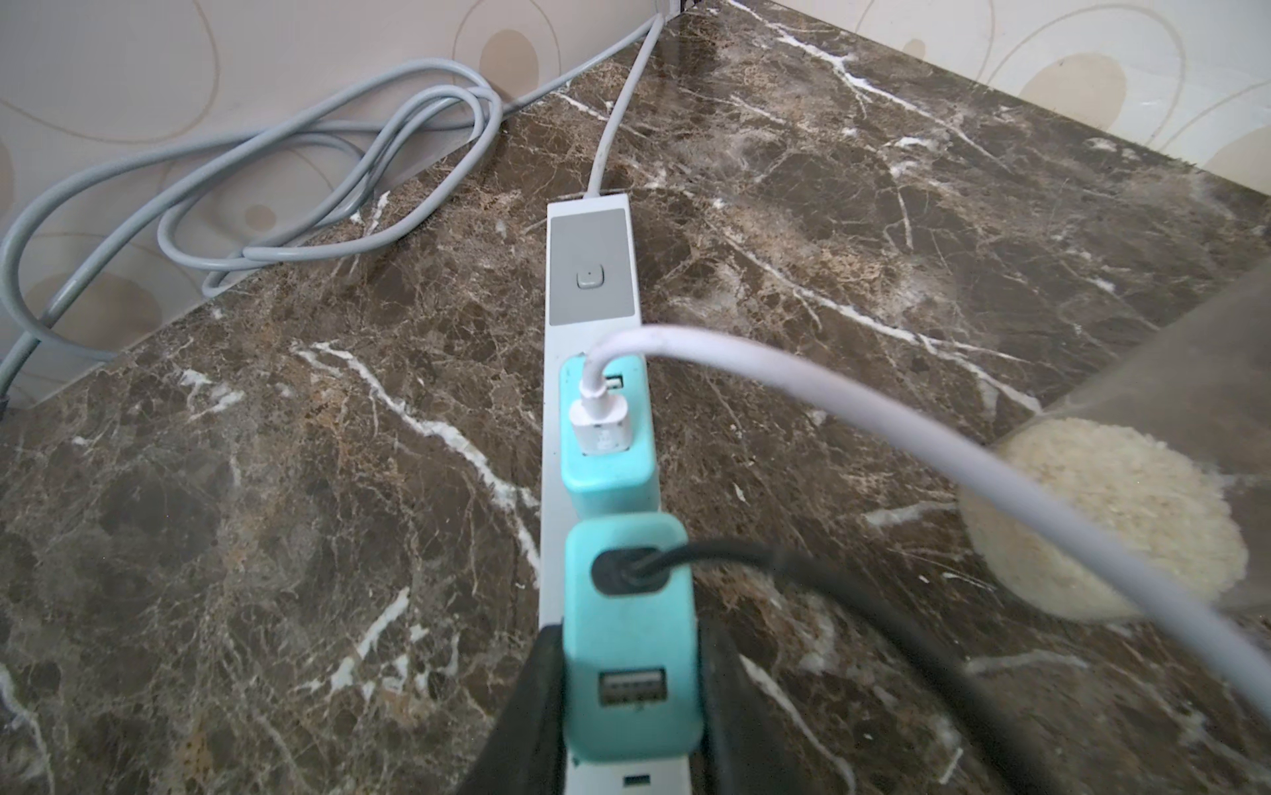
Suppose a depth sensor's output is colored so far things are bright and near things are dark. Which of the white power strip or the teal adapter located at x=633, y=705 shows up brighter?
the white power strip

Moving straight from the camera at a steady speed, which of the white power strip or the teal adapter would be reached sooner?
the teal adapter

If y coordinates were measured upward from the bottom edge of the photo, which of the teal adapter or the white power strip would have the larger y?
the white power strip

